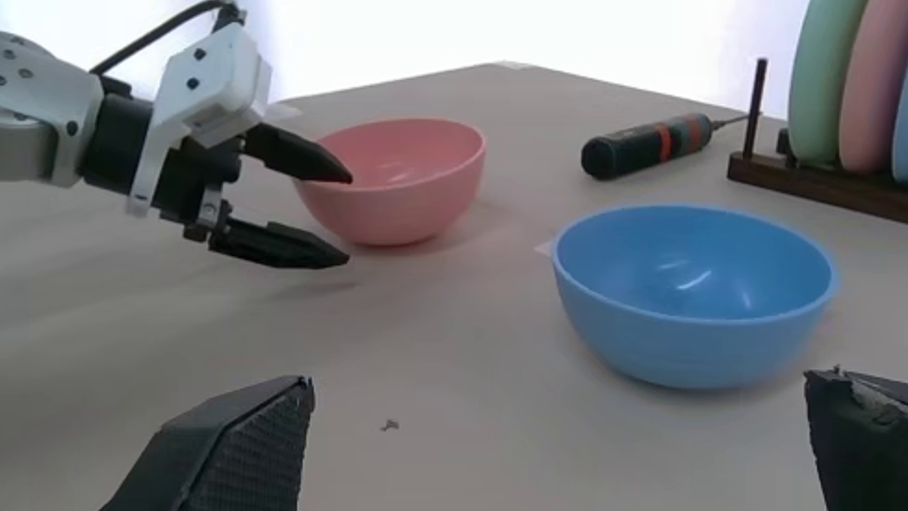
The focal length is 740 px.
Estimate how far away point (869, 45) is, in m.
0.469
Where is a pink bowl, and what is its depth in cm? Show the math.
Position in the image: (403, 207)
Opposite edges: (296, 183), (478, 183)
Size in pixels = 478 − 296 = 182 px
Actual size ≈ 11.2 cm
Depth = focal length × actual size / size in pixels = 740 × 11.2 / 182 = 45.5 cm
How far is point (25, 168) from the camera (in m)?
0.345
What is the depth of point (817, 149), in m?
0.540
